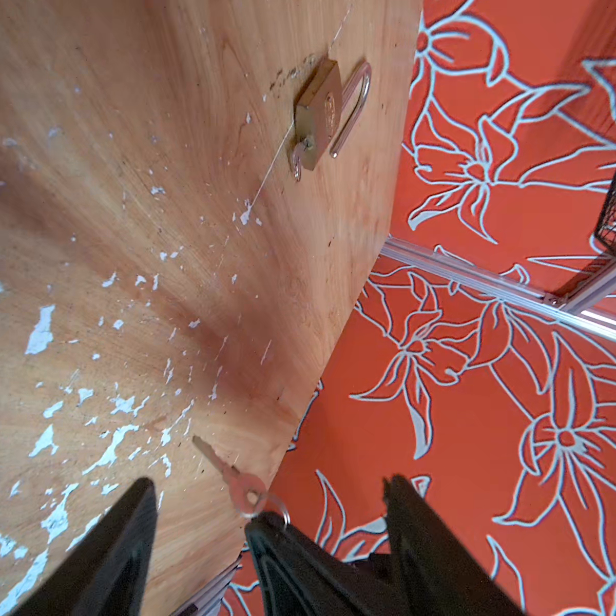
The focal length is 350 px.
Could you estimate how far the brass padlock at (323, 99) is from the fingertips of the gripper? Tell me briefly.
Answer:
It's 0.238 m.
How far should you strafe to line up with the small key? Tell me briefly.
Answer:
0.008 m left, roughly.
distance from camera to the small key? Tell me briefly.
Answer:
Roughly 0.157 m from the viewpoint.
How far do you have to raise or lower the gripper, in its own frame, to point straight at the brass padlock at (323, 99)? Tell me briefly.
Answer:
Shift 0.094 m up.
